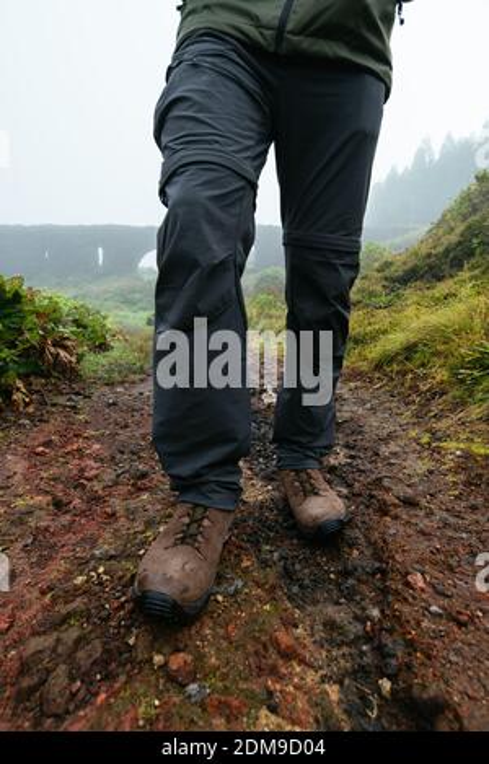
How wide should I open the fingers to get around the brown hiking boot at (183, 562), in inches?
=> 4.1 inches
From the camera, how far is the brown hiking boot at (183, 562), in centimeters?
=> 91.4 centimeters
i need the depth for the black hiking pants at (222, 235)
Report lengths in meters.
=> 0.953 meters
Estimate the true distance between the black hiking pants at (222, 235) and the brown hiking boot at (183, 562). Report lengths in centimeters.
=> 49.6 centimeters
